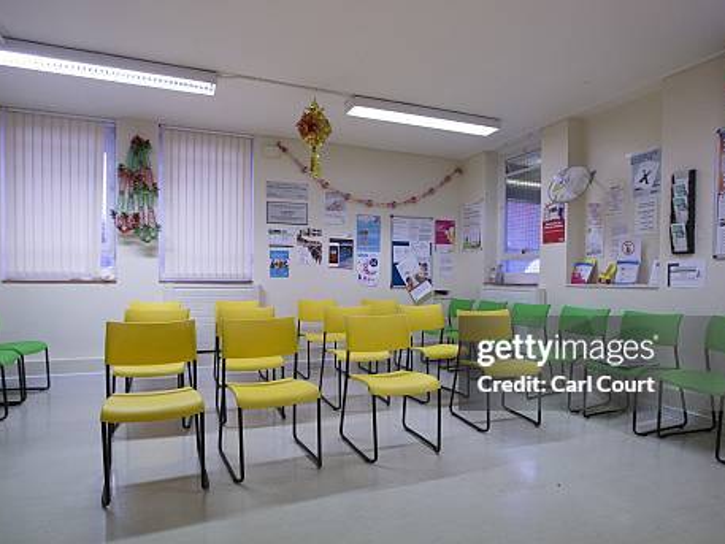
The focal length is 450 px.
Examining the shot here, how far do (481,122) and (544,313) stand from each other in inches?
80.7

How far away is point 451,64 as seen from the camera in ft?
11.6

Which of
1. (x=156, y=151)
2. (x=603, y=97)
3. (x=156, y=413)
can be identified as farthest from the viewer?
(x=156, y=151)

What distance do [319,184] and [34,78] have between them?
9.46ft

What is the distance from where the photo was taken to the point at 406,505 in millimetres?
2215

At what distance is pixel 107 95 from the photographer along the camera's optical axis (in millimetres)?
4236

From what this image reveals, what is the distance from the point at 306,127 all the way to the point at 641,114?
3.05 meters

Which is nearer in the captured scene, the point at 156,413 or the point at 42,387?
the point at 156,413

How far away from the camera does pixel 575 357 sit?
3.73 m

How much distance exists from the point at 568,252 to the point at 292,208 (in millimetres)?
3156

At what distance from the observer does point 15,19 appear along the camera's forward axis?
299 centimetres

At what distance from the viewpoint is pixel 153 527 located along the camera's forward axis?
2.04m

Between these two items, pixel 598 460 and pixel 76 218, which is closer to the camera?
pixel 598 460

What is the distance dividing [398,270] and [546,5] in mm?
3659

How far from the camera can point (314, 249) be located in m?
5.57

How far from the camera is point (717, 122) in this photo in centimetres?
329

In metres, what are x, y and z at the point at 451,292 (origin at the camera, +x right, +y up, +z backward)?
(1.23, -0.28, -6.18)

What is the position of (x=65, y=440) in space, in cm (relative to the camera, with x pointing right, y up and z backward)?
(-199, -113, -306)

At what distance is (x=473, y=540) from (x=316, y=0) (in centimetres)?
300

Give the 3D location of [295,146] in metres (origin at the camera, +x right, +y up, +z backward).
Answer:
(-0.81, 1.53, -5.50)

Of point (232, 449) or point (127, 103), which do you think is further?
point (127, 103)

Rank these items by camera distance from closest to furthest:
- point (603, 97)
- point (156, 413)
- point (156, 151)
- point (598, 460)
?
point (156, 413)
point (598, 460)
point (603, 97)
point (156, 151)

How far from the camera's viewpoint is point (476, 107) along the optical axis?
4.43m
